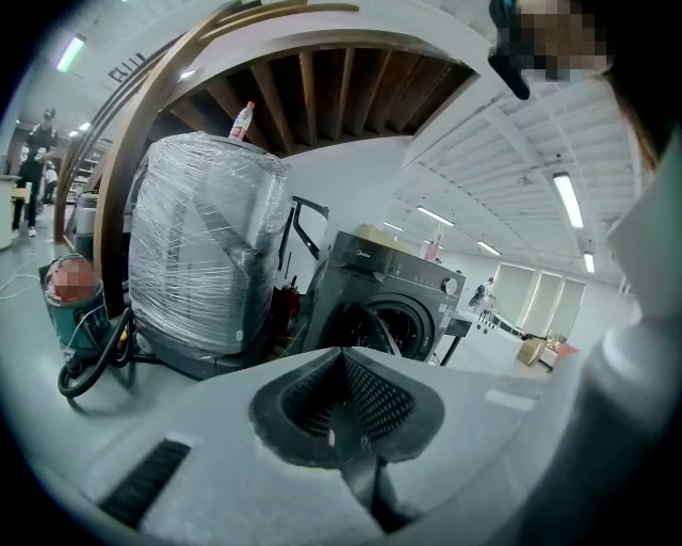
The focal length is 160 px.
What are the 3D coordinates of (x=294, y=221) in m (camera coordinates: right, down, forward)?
(-0.392, -0.397, 1.286)

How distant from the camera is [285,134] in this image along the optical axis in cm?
123.5

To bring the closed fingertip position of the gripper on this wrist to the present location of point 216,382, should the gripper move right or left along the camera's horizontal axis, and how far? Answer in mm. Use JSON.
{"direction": "left", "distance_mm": 71}

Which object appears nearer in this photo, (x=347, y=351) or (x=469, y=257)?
(x=347, y=351)

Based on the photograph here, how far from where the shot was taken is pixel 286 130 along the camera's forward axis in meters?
1.21

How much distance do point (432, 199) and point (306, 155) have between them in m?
3.23

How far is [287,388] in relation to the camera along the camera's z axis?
0.06 m

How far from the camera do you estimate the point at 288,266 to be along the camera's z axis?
1.32 metres

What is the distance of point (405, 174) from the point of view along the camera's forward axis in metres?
2.85

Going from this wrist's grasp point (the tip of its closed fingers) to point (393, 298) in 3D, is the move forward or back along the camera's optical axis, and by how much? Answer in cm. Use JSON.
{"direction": "forward", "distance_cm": 45.4}

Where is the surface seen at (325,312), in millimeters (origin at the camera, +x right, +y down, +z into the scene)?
(-57, 158, 560)

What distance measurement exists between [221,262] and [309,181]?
1.57 meters

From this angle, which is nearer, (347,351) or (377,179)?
(347,351)

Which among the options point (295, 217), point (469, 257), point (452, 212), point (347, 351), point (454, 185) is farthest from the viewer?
point (469, 257)

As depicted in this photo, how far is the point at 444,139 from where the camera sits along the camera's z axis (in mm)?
1367

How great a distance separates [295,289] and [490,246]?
6135 mm

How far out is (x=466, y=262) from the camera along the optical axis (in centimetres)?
530.1

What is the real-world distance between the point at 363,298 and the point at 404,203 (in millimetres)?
4402

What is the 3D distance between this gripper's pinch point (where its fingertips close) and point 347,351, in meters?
0.01

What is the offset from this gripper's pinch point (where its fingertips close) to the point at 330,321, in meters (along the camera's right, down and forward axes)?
(-0.046, 0.136, 0.450)

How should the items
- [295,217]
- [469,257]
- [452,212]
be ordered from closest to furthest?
[295,217] → [452,212] → [469,257]

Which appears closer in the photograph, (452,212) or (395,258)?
(395,258)

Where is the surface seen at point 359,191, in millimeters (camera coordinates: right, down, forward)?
(220, -943, 1842)

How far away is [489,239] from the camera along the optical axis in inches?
157.61

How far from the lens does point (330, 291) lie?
1.798 feet

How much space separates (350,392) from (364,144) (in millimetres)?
2293

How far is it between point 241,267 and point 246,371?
55.5 cm
